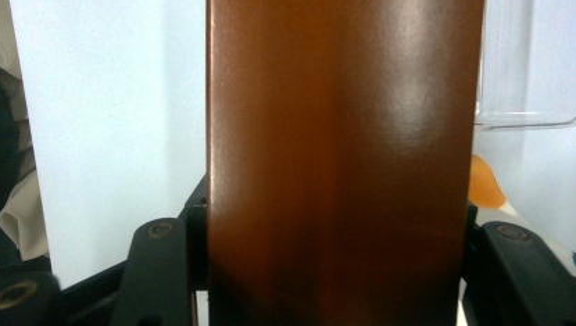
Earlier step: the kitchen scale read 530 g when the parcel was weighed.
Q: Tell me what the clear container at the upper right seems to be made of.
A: Transparent plastic.
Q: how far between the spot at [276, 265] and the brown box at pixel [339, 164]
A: As the crow flies, the spot at [276, 265] to the brown box at pixel [339, 164] is 3 cm.
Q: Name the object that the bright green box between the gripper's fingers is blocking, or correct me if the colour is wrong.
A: The box is brown, not green.
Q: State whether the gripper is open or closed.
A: The gripper is open, with its fingers spread on either side of a brown object.
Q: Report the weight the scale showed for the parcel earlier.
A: The scale showed 530 g for the parcel.
